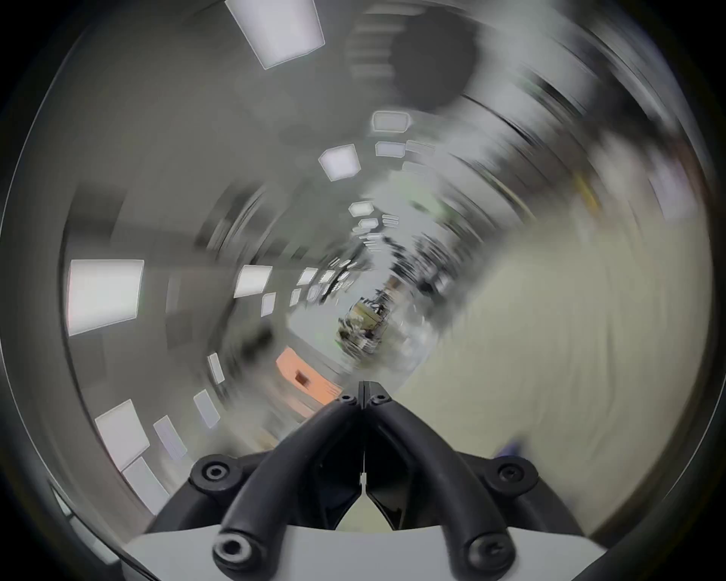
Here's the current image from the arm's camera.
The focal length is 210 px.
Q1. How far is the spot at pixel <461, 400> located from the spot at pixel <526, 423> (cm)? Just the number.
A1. 33.2

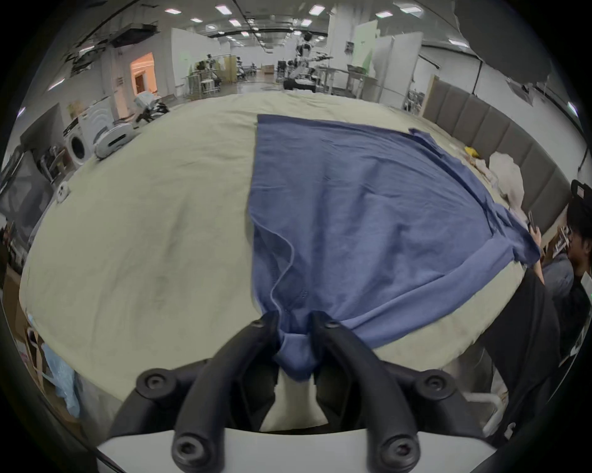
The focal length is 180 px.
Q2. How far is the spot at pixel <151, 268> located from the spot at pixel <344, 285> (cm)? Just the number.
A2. 18.2

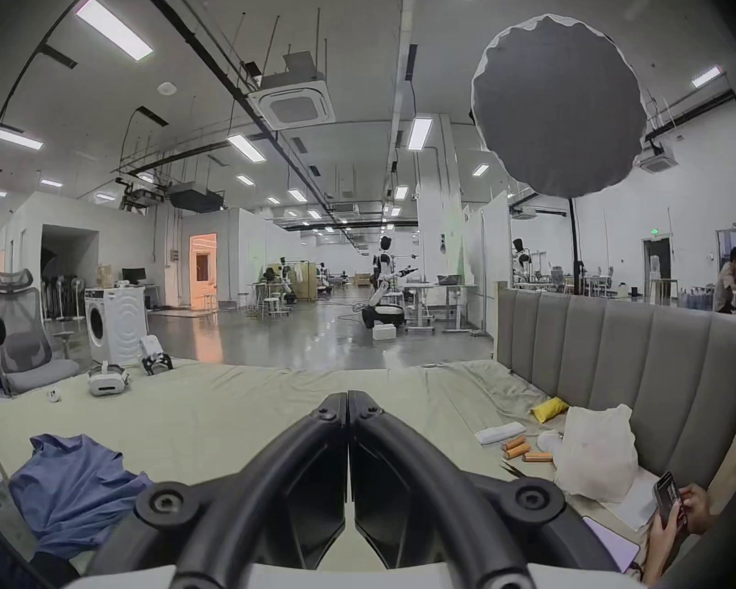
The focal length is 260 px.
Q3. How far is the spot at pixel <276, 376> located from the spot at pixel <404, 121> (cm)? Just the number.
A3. 699.9

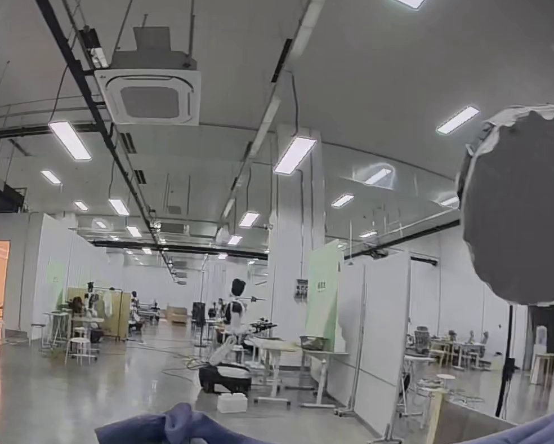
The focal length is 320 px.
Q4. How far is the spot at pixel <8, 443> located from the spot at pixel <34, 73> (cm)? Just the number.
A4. 591.4

